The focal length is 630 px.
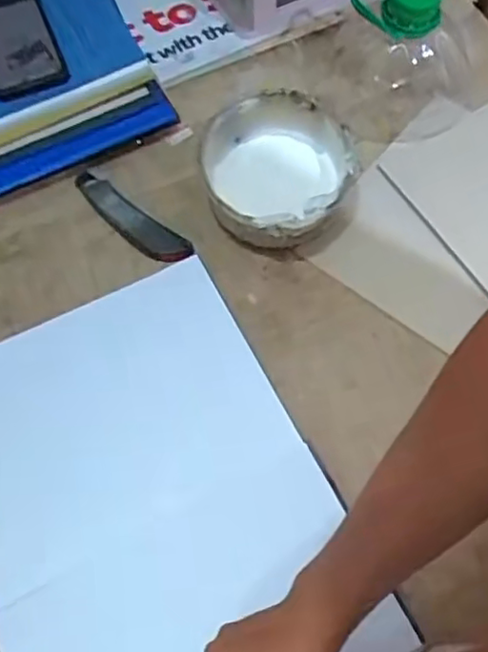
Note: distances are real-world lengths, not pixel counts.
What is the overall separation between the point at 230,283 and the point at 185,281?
0.044 metres

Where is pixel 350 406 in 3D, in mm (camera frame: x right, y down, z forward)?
(95, 71, 557)

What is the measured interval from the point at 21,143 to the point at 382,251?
379 mm

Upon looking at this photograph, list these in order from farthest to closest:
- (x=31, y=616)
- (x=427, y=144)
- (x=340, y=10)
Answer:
(x=340, y=10) > (x=427, y=144) > (x=31, y=616)

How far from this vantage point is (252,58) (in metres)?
0.737

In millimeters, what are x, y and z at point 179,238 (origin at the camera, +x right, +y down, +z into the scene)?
(-63, -86, 628)

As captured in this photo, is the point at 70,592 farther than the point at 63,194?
No

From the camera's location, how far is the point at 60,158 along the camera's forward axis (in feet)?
2.157

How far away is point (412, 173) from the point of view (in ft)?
2.254

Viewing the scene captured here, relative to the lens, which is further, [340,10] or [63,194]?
[340,10]

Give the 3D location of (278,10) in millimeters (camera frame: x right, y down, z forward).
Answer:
(41, -364, 747)

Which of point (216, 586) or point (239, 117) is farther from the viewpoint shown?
point (239, 117)

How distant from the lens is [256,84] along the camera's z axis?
2.314ft

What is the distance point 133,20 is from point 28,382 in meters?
0.460

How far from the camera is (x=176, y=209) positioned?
0.638m

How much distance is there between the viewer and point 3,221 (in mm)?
642

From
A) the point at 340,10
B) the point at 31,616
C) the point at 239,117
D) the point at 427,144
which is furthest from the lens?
the point at 340,10

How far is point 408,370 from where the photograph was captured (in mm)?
568

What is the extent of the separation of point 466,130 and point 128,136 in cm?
36.1

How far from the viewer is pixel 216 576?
1.681 feet

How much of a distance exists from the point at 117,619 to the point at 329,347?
29.1 cm

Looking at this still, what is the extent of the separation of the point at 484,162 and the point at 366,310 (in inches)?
9.58

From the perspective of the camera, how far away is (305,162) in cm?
62.9
